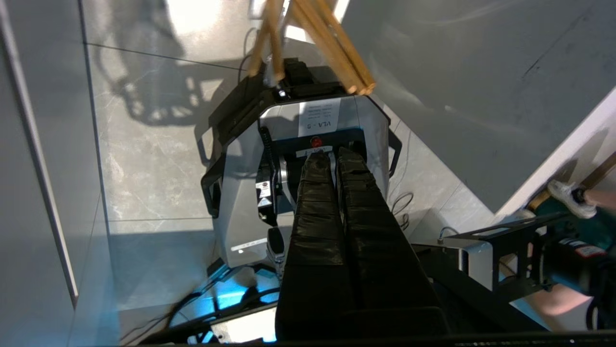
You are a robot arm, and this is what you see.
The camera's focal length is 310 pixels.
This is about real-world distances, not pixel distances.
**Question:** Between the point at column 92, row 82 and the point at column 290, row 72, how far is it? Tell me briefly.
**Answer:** That's roughly 49.4 cm.

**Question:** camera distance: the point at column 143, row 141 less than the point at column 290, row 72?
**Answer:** no

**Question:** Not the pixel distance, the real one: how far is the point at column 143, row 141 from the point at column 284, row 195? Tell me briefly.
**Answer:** Roughly 43.7 cm in a straight line.

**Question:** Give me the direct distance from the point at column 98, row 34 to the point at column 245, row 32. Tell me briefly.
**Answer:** 33.3 cm

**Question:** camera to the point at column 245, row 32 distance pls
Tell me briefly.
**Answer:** I'd say 79.7 cm.

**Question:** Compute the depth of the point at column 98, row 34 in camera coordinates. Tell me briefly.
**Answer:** That's 71.5 cm.

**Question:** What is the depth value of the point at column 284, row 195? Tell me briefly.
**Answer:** Looks like 92.5 cm.

